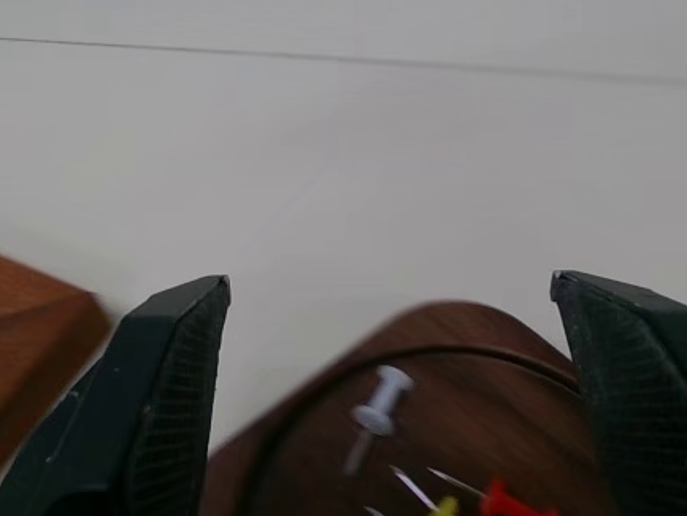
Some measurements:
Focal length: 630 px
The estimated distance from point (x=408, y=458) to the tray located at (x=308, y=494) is 2.4 centimetres.
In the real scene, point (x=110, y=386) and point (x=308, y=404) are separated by 8.5 centimetres, point to point.
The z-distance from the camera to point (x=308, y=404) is 14.8 centimetres.
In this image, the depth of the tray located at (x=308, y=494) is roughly 13.8 centimetres.
